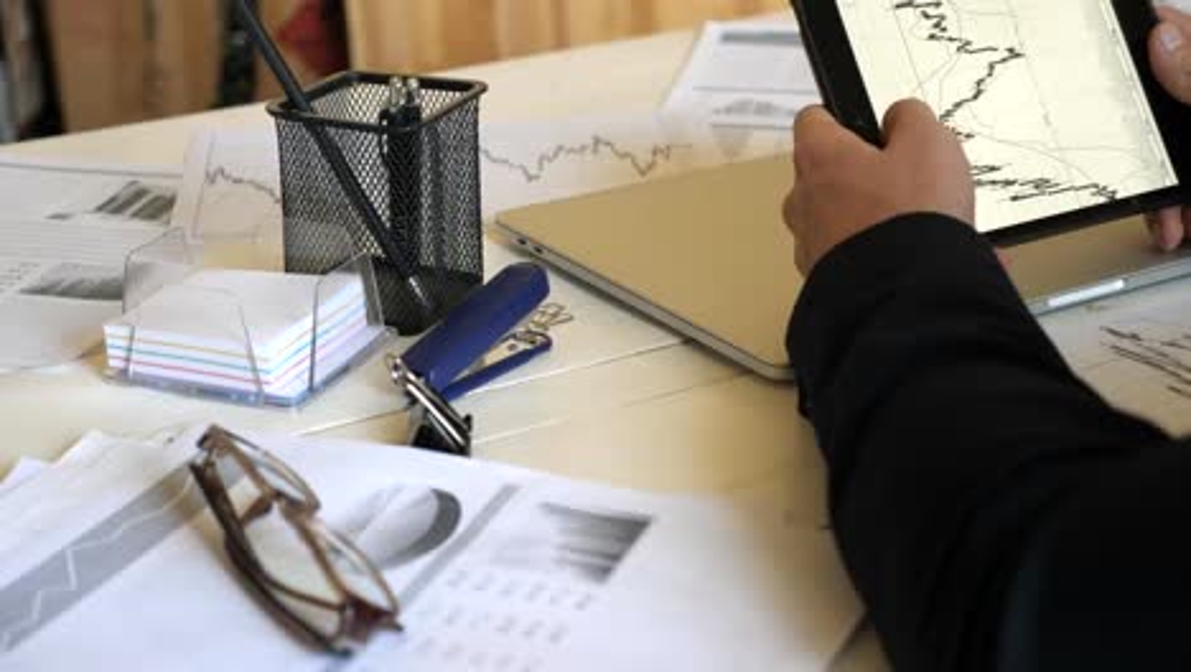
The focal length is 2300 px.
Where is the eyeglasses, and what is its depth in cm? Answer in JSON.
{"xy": [291, 546], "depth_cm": 83.6}
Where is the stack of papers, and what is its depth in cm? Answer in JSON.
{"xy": [243, 334], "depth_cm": 97.1}
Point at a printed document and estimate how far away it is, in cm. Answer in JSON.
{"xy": [746, 77], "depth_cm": 139.0}
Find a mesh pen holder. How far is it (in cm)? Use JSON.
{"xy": [393, 189], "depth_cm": 102.7}
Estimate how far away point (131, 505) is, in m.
0.880
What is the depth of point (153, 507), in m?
0.878
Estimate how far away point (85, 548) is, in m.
0.856
